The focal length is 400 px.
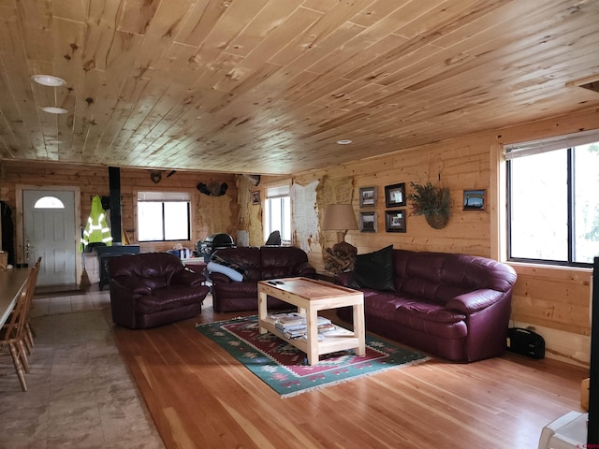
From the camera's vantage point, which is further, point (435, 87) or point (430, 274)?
point (430, 274)

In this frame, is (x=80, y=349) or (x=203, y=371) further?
(x=80, y=349)

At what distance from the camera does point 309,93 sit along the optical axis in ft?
9.41

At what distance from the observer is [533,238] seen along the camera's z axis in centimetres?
407

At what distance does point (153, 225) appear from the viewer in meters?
9.15

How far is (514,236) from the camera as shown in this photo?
4.22 meters

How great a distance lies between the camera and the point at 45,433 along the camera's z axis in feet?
8.36

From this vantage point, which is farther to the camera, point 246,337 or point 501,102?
point 246,337

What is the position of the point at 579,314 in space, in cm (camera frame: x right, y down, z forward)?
(250, 81, 361)

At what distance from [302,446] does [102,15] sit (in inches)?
96.6

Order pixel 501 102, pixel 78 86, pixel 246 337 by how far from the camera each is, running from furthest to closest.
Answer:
pixel 246 337 → pixel 501 102 → pixel 78 86

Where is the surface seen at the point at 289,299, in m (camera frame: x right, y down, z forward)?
(-0.10, 0.75, 4.05)

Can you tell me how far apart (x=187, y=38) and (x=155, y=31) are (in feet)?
0.49

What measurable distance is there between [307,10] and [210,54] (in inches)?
26.6

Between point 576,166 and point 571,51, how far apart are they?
186cm

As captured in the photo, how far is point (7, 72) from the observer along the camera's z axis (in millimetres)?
2391

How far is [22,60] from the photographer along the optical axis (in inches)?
86.8

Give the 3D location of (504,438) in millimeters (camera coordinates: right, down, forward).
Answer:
(1238, 1295, 2447)

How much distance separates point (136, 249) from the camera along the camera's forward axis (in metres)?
7.99

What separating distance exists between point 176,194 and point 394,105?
23.2ft

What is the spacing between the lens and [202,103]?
307cm

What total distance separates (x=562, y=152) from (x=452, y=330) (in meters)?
1.99

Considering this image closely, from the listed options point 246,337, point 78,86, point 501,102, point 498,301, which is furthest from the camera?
point 246,337
